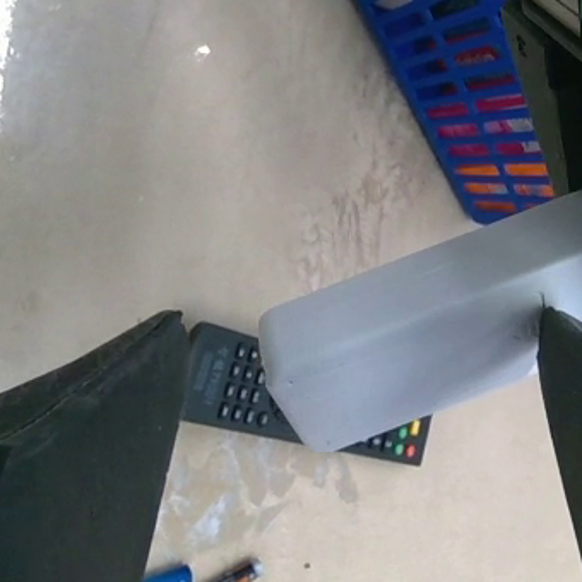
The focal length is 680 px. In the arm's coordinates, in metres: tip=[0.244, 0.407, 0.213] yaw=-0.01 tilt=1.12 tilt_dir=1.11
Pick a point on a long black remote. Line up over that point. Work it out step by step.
Long black remote: at (226, 396)
Where the gripper would land: (361, 324)
Error right in the picture ~ 0.068 m (measured parallel to the ground, though from here the point appears left of the landing spot)
Error up in the picture ~ -0.043 m
Picture right, in the arm's axes = (cos(yaw), sin(yaw)) = (cos(-0.01), sin(-0.01)) = (1.000, -0.010)
Picture up, in the arm's axes = (-sin(yaw), cos(yaw)) = (0.010, 1.000)
Move = error right * picture right + error up * picture up = 0.068 * (1.000, -0.010) + (-0.043) * (0.010, 1.000) = (0.068, -0.044) m
Goal = tip + move = (0.244, 0.407) + (0.068, -0.044) = (0.312, 0.363) m
Length of the move = sqrt(0.068**2 + (-0.044)**2) = 0.081 m
Lined up to begin with (within 0.02 m)? 0.081 >= 0.02, so no
